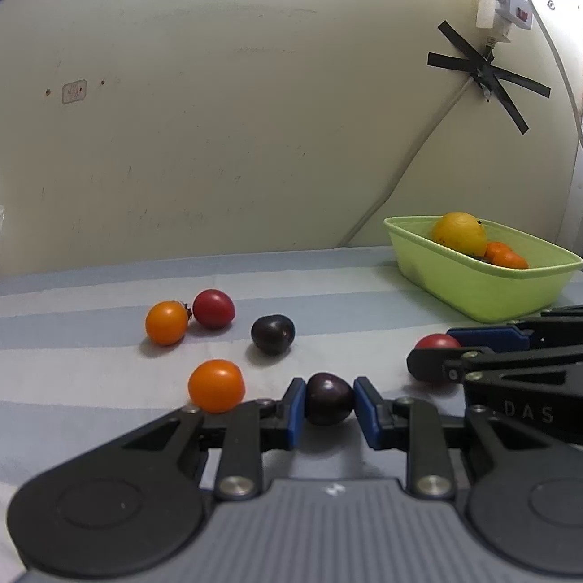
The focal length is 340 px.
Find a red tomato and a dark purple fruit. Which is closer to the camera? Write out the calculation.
Red tomato: at (213, 308), depth ≈ 22.3 cm
Dark purple fruit: at (329, 398), depth ≈ 14.2 cm
Depths: 14.2 < 22.3
Answer: dark purple fruit
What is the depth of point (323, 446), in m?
0.153
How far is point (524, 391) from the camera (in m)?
0.093
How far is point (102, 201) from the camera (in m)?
0.301
